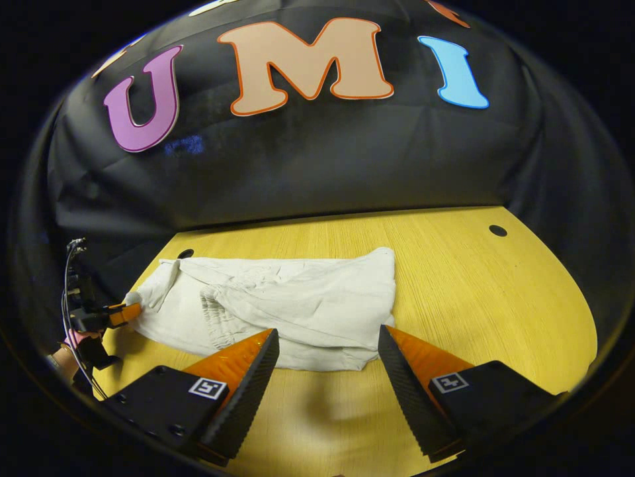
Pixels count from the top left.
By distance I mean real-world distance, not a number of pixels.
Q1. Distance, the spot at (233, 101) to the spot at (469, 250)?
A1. ~62.3 centimeters

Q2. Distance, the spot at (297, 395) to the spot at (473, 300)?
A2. ~33.0 centimeters

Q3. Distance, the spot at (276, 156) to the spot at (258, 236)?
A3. ~23.4 centimeters

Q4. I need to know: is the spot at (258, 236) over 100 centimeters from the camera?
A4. No

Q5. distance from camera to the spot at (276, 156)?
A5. About 40.6 centimeters from the camera.

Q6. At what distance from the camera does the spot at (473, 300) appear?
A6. Depth: 28.2 centimeters.

